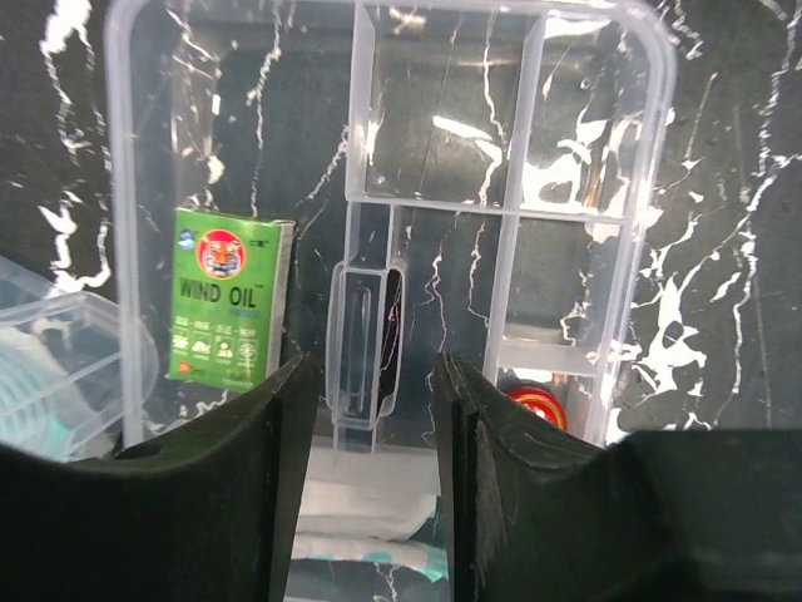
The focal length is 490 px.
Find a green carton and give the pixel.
(226, 294)
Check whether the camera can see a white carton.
no
